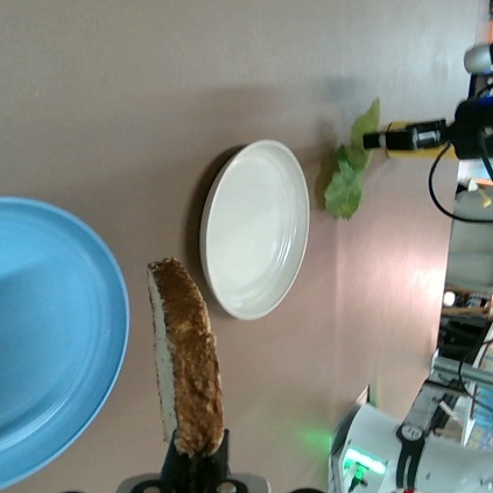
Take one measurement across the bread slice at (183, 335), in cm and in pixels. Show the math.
Actual size ≈ 7.0 cm
Opposite edges: (175, 260), (197, 456)
Apparent size = √((197 − 175)² + (456 − 260)²) = 197 px
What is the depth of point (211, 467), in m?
0.132
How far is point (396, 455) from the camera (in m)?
0.863
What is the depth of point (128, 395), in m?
0.426
